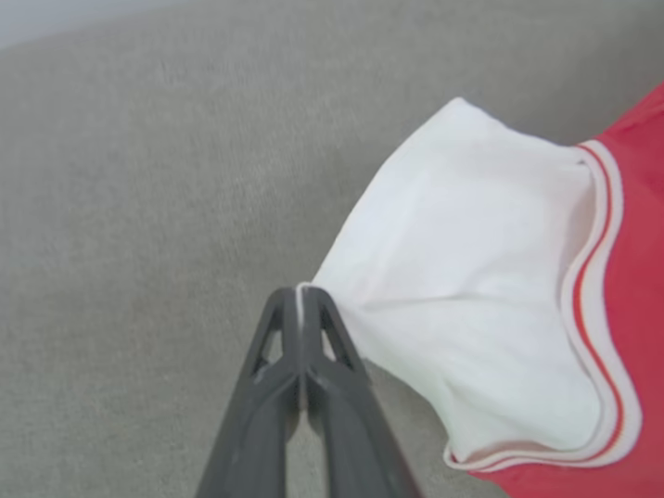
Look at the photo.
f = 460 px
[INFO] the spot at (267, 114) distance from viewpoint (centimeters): 28.1
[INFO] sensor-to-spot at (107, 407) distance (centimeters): 23.4
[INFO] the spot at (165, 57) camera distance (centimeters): 29.6
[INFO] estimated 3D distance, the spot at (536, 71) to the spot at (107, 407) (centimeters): 32.3
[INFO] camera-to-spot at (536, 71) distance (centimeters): 29.4
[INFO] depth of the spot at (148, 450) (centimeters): 22.9
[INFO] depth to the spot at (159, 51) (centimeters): 29.8
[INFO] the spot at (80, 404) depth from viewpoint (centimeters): 23.4
